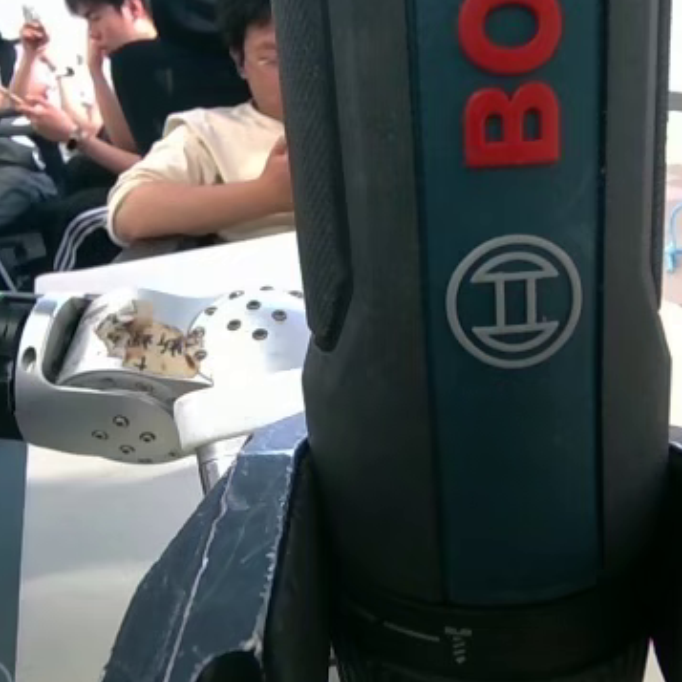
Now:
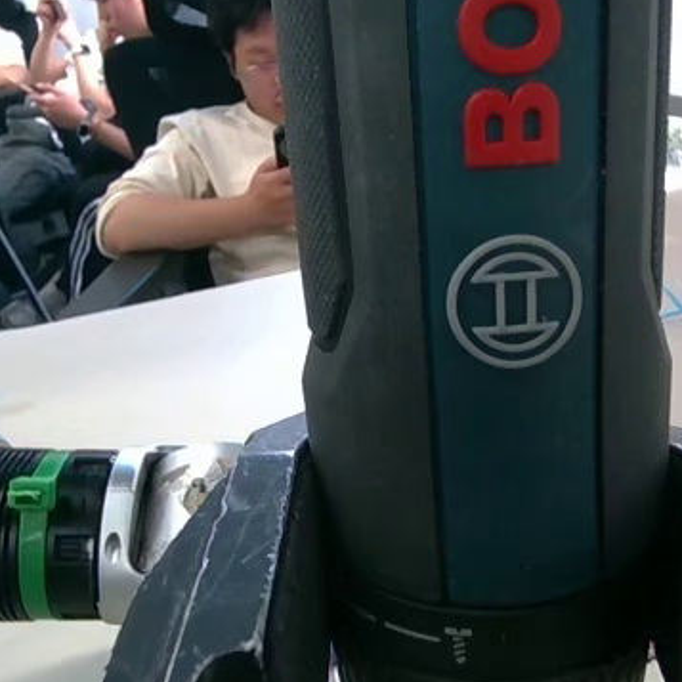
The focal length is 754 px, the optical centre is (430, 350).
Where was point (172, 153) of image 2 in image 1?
[182, 146]
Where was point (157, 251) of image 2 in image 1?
[170, 236]
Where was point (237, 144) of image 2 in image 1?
[244, 140]
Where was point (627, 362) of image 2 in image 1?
on the gripper
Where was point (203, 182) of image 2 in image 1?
[212, 174]
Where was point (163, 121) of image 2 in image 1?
[170, 118]
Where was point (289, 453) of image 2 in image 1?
on the gripper
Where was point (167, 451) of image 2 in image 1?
hidden
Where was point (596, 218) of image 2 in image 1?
on the gripper
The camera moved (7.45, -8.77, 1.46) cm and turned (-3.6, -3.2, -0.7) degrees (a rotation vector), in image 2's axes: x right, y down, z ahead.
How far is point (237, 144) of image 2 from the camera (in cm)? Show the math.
Same point in image 1: (244, 140)
Lens distortion: small
Without the rotation = (244, 140) rotated by (3.6, 3.2, 0.7) degrees = (288, 89)
Disparity in y = 89 − 144 = -55 px
Pixels from centre = 89 − 350 = -261 px
Depth = (focal length × move down − pixels from centre × move ahead) ÷ disparity = (754 × (-8.77) − (-261) × 1.46) ÷ (-55) = (-6612.58 − (-381.06)) ÷ (-55) = -6231.52 ÷ (-55) = 113.3 cm
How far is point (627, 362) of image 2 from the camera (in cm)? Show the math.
Same point in image 1: it moves with the camera, so can't triangulate
Depth by eye ≈ 6.8 cm
